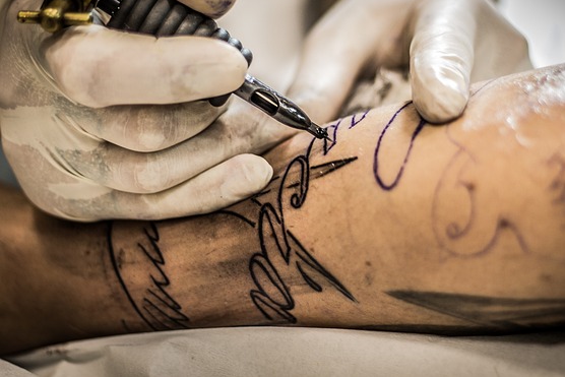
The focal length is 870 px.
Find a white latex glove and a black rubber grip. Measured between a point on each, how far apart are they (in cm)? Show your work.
White latex glove: pixel (411, 37), depth ~ 38.2 cm
Black rubber grip: pixel (168, 20), depth ~ 30.0 cm
Offset in the image plane ~ 9.2 cm
Depth offset = 38.2 - 30.0 = 8.2 cm
Straight-line distance = sqrt(offset in the image plane**2 + depth offset**2) = sqrt(9.2**2 + 8.2**2) = 12.3 cm
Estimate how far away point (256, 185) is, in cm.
32.0
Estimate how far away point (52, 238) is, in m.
0.36
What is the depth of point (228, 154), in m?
0.33
